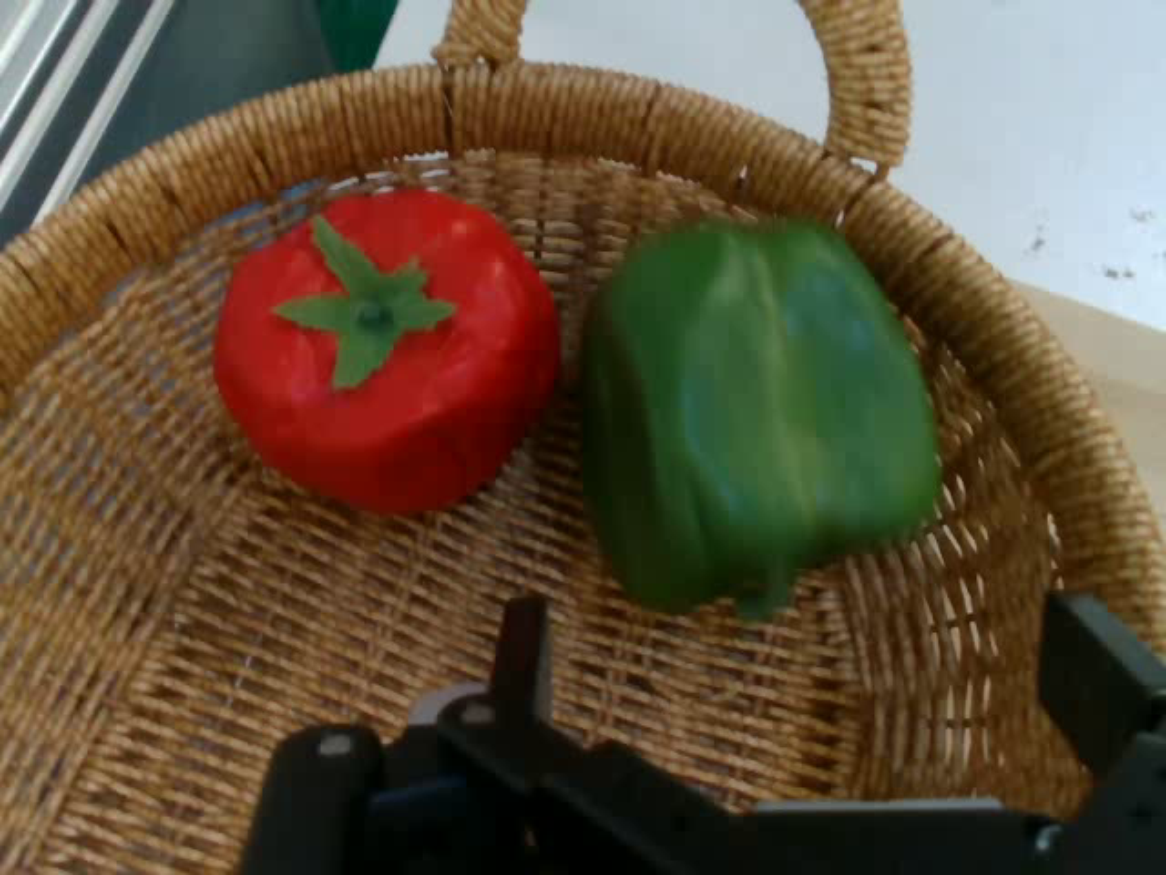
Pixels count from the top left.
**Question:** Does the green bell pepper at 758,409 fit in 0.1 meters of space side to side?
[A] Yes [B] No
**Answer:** A

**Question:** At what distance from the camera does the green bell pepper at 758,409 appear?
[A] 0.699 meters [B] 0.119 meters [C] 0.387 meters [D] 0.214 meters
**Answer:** D

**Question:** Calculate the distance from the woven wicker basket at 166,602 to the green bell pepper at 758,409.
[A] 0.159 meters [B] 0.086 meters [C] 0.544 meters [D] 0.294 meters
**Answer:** A

